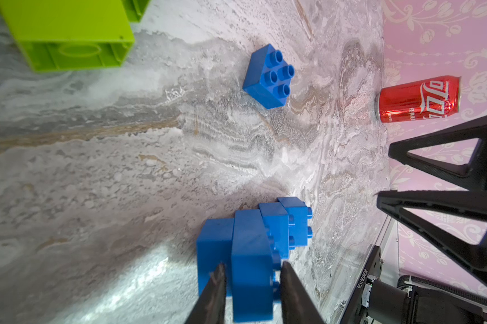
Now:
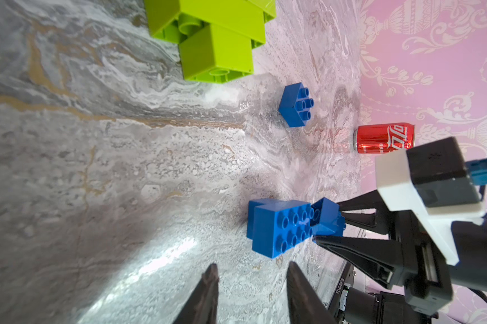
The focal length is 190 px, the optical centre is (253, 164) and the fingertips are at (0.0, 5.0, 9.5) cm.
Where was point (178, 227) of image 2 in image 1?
[72, 284]
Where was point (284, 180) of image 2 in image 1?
[263, 180]
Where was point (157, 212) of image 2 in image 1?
[21, 275]
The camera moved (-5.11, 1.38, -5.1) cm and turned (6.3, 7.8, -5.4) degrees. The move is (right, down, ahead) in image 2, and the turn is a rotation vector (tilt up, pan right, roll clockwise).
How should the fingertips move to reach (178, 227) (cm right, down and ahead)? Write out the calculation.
Same point in image 1: (72, 284)
Lens distortion: small
With the camera's turn undone = (72, 284) rotated by (-6.3, -7.8, 5.4) degrees = (-21, 316)
Shift in x = -21 - 178 = -199 px
Pixels from centre = -21 - 253 = -274 px
Depth = (focal length · move right - pixels from centre · move ahead) / shift = (190 · (-5.11) - (-274) · (-5.1)) / (-199) = (-970.9 - 1397.4) / (-199) = -2368.3 / (-199) = 11.9 cm
Right of the camera ≈ -4.7 cm
Down from the camera ≈ 3.7 cm
From the fingertips = (right, down, depth) - fingertips = (-4.7, 3.7, 11.9) - (0.0, 5.0, 9.5) = (-4.7, -1.3, 2.4) cm
Is that point where the fingertips would close? no
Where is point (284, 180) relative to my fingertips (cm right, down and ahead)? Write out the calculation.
Same point in image 1: (263, 180)
Lens distortion: small
With the camera's turn undone = (263, 180) rotated by (-6.3, -7.8, 5.4) degrees = (234, 201)
Shift in x = 234 - 284 = -50 px
Pixels from centre = 234 - 253 = -19 px
Depth = (focal length · move right - pixels from centre · move ahead) / shift = (190 · (-5.11) - (-19) · (-5.1)) / (-50) = (-970.9 - 96.9) / (-50) = -1067.8 / (-50) = 21.4 cm
Right of the camera = (x - centre x) · depth / focal length = (284 - 253) · 21.4 / 190 = 3.5 cm
Down from the camera = (y - centre y) · depth / focal length = (180 - 164) · 21.4 / 190 = 1.8 cm
From the fingertips = (right, down, depth) - fingertips = (3.5, 1.8, 21.4) - (0.0, 5.0, 9.5) = (3.5, -3.2, 11.9) cm
Is that point where the fingertips would close? no
